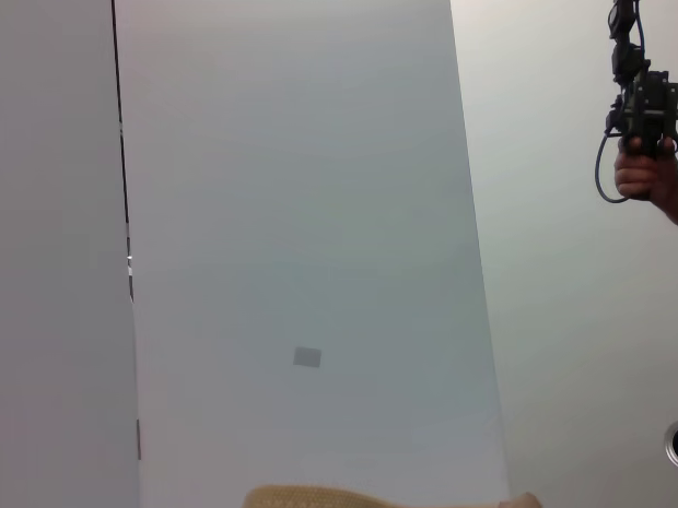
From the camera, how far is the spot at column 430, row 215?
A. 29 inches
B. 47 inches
A.
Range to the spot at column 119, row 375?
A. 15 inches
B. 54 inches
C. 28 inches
C.
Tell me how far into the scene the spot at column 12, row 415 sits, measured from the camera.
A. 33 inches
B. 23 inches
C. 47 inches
B.
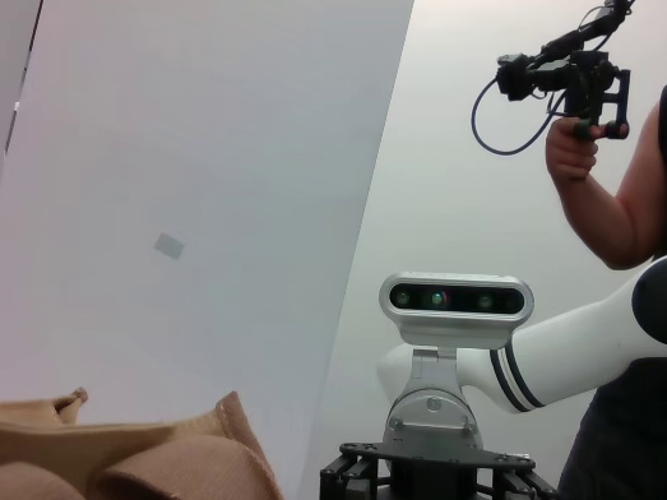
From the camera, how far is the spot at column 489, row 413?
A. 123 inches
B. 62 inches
B.
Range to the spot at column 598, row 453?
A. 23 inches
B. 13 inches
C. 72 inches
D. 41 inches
D.
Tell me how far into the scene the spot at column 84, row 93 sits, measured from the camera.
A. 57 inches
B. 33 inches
B.
